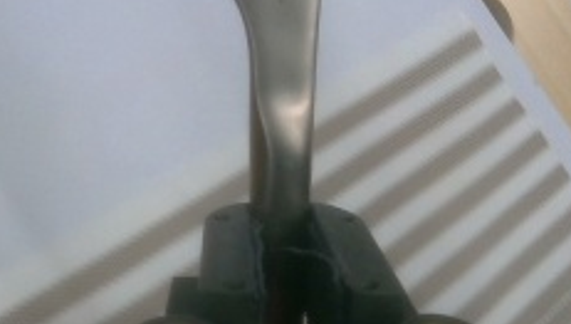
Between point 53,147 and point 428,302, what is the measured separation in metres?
0.193

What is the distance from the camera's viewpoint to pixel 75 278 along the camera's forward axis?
21.2 cm

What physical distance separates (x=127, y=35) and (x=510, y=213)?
22.2 centimetres

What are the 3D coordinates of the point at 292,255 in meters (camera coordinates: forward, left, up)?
(0.093, -0.001, -0.016)

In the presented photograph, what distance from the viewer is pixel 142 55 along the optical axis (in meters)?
0.253

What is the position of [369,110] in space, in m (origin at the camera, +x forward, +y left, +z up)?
(0.292, -0.043, 0.027)

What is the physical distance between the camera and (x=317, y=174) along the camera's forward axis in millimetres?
269

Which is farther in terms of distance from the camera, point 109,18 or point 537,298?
point 537,298

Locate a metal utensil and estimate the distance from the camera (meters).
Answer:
(278, 50), 0.093 meters

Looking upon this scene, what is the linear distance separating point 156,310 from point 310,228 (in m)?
0.147

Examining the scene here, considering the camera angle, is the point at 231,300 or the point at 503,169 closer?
the point at 231,300

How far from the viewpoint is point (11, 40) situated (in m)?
0.232

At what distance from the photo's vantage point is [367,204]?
27.4 centimetres

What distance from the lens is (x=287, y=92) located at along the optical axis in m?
0.095

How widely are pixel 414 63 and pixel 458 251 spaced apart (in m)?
0.106

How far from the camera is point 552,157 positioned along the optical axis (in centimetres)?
32.9

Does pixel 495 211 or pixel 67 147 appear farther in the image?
pixel 495 211

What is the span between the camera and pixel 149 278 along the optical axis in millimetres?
223
